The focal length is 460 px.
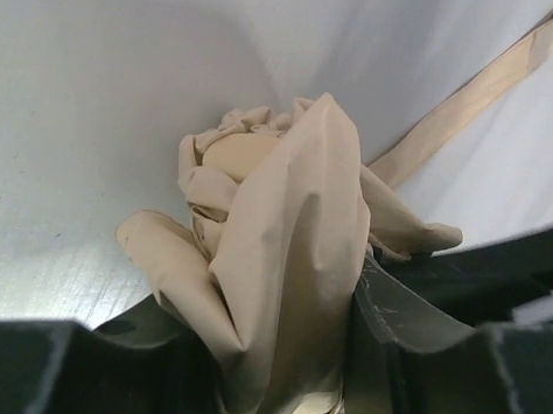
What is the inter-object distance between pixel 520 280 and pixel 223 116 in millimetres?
131

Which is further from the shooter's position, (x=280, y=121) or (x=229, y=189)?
(x=280, y=121)

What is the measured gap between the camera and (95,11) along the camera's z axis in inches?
3.87

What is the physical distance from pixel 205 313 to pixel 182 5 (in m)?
0.074

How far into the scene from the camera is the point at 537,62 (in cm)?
25.6

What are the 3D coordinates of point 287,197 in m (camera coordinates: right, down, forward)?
(0.002, -0.002, 0.089)

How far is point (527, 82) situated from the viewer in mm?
262

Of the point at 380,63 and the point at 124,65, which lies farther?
the point at 380,63

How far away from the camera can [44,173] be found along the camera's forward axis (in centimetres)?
11.2

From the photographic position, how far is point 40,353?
3.5 centimetres

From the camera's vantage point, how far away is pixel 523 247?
0.179 metres

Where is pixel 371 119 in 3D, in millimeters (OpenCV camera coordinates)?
(39, -36, 184)

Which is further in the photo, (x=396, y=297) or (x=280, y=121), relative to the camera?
(x=280, y=121)

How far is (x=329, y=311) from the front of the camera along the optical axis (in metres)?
0.084

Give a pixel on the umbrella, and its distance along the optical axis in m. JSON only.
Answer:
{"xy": [280, 243], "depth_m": 0.087}

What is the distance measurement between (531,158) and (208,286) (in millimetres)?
337

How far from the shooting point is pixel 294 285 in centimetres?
9.5

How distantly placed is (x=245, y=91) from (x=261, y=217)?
62 millimetres
